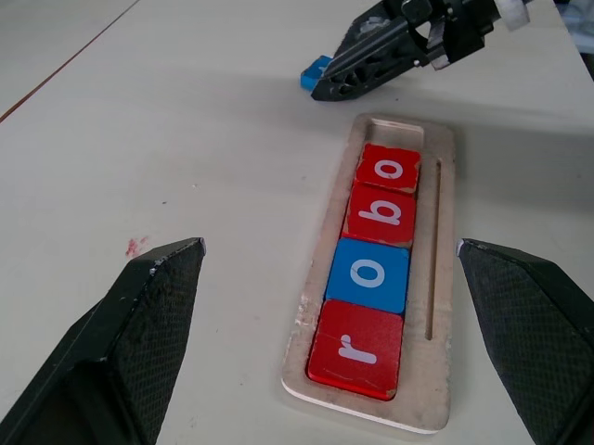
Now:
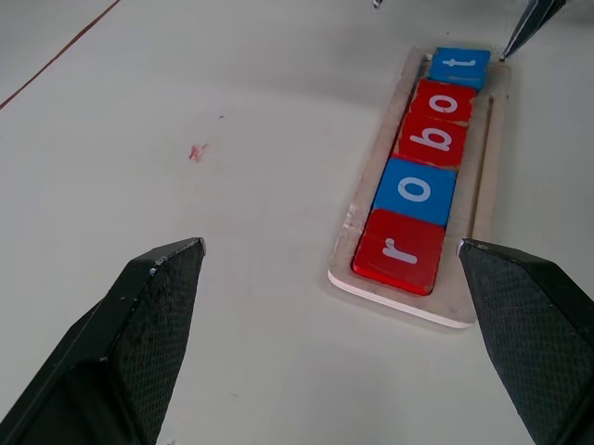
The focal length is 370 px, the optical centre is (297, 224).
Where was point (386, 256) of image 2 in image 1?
[343, 357]
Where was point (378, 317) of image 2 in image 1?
[339, 430]
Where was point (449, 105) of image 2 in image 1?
[395, 170]
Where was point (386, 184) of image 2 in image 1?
[338, 269]
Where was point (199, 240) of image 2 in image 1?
on the gripper
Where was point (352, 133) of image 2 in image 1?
[300, 211]
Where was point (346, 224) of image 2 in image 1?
[298, 320]
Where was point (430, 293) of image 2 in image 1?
[393, 397]
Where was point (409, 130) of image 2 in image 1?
[357, 204]
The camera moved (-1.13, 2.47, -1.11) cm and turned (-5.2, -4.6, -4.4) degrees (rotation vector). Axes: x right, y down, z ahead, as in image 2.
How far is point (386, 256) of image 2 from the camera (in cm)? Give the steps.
In image 1: (343, 357)
Lens distortion: small
Corrected for the turn = (343, 357) rotated by (5.2, 4.6, 4.4) degrees = (363, 326)
Parallax in y = 326 - 256 = 70 px
Pixels from centre = 326 - 224 = 102 px
Depth = (focal length * move down - pixels from centre * move ahead) / parallax = (370 * 2.47 - 102 * (-1.11)) / 70 = (913.9 - (-113.22)) / 70 = 1027.12 / 70 = 14.7 cm
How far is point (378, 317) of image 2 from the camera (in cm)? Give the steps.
In image 1: (339, 430)
Lens distortion: small
Corrected for the turn = (339, 430) rotated by (5.2, 4.6, 4.4) degrees = (353, 393)
Parallax in y = 393 - 317 = 76 px
Pixels from centre = 393 - 224 = 169 px
Depth = (focal length * move down - pixels from centre * move ahead) / parallax = (370 * 2.47 - 169 * (-1.11)) / 76 = (913.9 - (-187.59)) / 76 = 1101.49 / 76 = 14.5 cm
